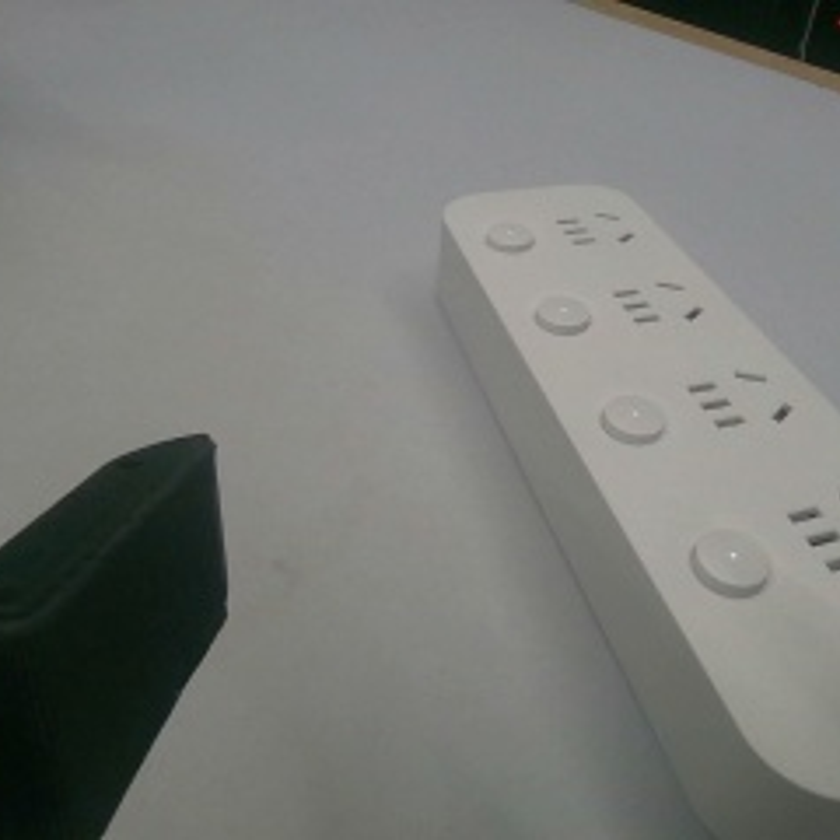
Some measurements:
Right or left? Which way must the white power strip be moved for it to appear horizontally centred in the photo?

Left

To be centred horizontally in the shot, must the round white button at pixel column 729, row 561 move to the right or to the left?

Left

